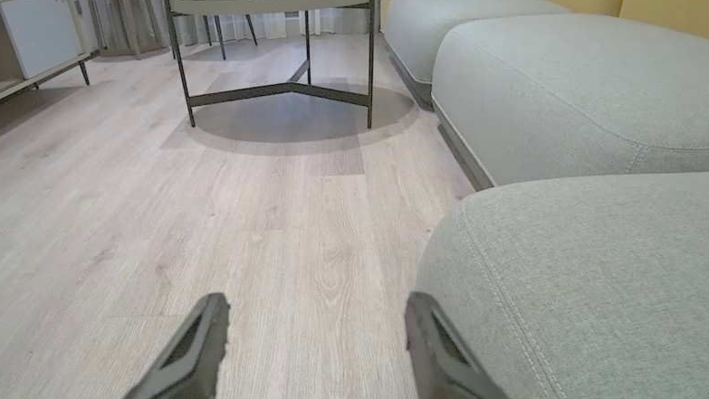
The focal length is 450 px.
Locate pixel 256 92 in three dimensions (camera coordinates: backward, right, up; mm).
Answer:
(-1847, -404, 436)

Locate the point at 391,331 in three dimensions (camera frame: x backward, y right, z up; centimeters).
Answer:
(-77.8, 6.4, -23.2)

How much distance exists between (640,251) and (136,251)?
3.237 feet

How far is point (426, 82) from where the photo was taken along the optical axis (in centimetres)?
182.1

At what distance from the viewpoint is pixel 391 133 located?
1647mm

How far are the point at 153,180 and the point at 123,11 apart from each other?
2623 mm

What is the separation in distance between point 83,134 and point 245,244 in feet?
3.97

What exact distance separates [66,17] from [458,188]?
2.28 m

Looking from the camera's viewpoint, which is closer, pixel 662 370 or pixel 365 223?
pixel 662 370

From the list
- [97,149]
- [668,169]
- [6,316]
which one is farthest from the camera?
[97,149]

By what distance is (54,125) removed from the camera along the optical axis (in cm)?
191.5

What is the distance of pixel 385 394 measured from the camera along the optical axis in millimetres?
664

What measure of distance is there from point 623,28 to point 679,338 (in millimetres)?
1056

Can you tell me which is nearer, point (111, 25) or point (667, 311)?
point (667, 311)

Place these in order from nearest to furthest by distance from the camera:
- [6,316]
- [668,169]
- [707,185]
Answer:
[707,185]
[668,169]
[6,316]

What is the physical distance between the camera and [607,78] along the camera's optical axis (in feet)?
2.71

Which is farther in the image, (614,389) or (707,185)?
(707,185)

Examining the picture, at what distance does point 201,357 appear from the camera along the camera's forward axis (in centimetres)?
8.8

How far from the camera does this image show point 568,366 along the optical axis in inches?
11.88

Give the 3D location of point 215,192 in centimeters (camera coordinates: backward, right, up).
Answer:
(-128.7, -40.7, 2.0)

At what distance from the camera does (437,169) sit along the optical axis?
136.5cm

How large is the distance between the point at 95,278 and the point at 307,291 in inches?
18.86

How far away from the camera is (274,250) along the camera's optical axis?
3.318 ft
